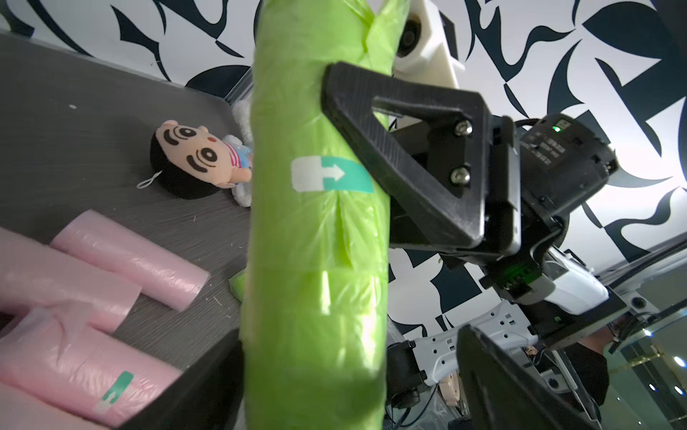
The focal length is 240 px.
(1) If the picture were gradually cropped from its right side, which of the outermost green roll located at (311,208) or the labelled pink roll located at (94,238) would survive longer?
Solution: The labelled pink roll.
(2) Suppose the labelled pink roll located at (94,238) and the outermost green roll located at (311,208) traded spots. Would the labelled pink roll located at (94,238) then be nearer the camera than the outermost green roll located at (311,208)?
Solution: Yes.
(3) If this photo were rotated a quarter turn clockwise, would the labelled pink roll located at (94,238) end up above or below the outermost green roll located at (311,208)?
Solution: Above.
